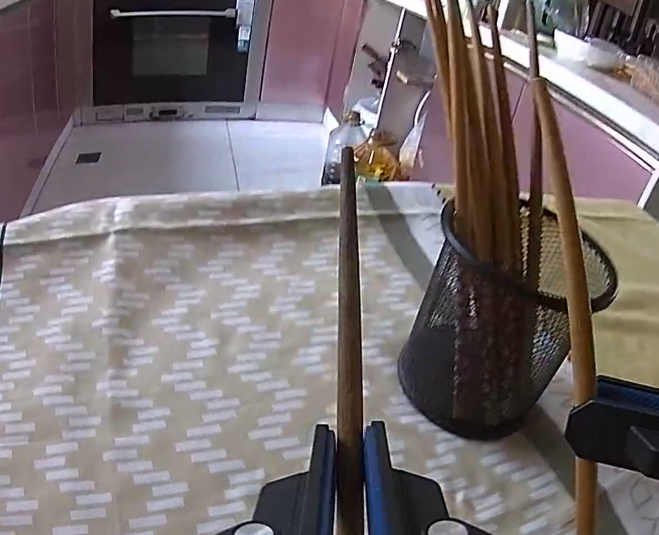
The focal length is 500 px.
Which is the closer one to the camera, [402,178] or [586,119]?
[586,119]

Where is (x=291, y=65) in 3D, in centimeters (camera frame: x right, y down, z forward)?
(-19.2, -101.0, 233.2)

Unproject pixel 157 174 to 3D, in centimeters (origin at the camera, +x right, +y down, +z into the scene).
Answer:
(-68.9, -38.3, 189.6)

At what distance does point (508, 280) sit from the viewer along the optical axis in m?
0.185

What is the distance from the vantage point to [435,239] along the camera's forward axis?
0.377 meters

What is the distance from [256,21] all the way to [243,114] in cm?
50.0

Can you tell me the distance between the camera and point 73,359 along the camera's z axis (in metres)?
0.234

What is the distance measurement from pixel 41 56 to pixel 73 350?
69.50 inches

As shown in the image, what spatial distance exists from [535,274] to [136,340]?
213 mm

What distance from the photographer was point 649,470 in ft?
0.331

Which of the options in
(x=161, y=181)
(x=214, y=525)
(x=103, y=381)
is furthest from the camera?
(x=161, y=181)

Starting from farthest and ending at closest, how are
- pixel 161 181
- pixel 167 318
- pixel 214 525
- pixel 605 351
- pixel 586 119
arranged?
pixel 161 181 > pixel 586 119 > pixel 605 351 > pixel 167 318 > pixel 214 525

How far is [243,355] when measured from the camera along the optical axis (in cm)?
26.0

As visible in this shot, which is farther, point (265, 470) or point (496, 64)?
point (496, 64)

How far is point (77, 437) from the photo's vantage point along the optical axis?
200 millimetres

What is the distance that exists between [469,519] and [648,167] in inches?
28.84

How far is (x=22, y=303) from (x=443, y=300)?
238 millimetres

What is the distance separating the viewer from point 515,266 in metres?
0.238

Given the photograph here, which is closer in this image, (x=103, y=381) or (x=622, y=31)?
(x=103, y=381)

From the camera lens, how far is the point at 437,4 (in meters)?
0.218

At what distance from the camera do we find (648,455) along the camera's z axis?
0.101m

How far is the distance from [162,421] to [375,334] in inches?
5.21

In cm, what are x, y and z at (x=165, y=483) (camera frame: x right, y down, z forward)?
(-7.2, 9.2, 19.4)
